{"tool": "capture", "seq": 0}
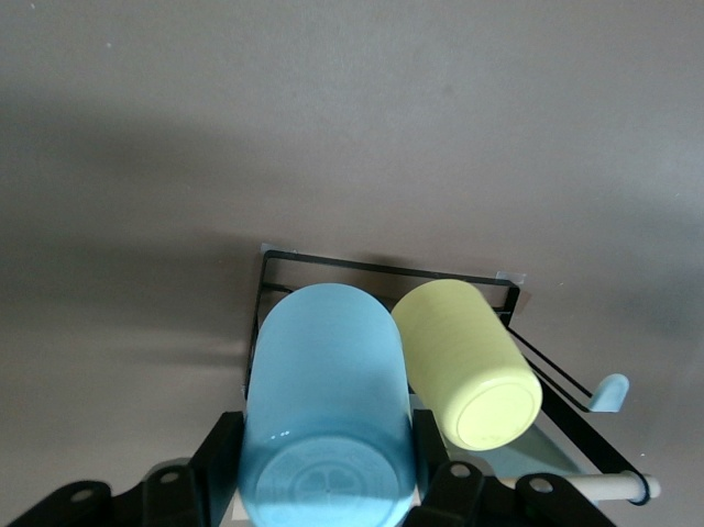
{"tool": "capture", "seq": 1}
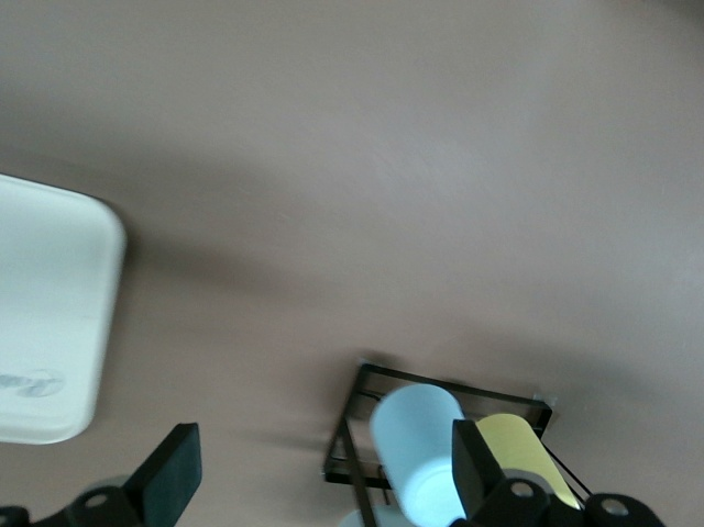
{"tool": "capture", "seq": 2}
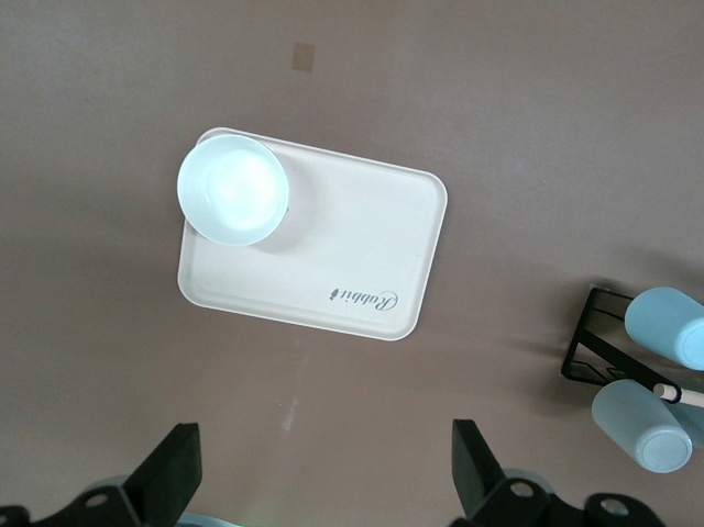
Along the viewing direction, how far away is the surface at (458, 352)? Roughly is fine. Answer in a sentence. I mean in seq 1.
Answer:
In camera coordinates, the surface at (458, 352) has a depth of 0.44 m.
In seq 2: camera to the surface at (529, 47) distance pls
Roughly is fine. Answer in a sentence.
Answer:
Relative to the camera, the surface at (529, 47) sits at a depth of 0.49 m.
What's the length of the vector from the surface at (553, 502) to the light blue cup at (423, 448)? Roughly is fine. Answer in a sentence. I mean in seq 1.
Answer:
The direct distance between the surface at (553, 502) and the light blue cup at (423, 448) works out to 0.20 m.
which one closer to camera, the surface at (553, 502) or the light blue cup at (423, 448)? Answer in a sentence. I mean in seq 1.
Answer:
Of the light blue cup at (423, 448) and the surface at (553, 502), the one nearer the lens is the surface at (553, 502).
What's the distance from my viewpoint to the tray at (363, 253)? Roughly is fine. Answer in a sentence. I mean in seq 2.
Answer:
The camera sees the tray at (363, 253) at a depth of 0.54 m.
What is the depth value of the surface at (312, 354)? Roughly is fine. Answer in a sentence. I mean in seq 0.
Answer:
Measured from the camera, the surface at (312, 354) is 0.15 m away.
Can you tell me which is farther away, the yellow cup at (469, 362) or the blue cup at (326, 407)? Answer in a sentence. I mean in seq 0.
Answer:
Of the pair the yellow cup at (469, 362) and the blue cup at (326, 407), the one farther out is the yellow cup.
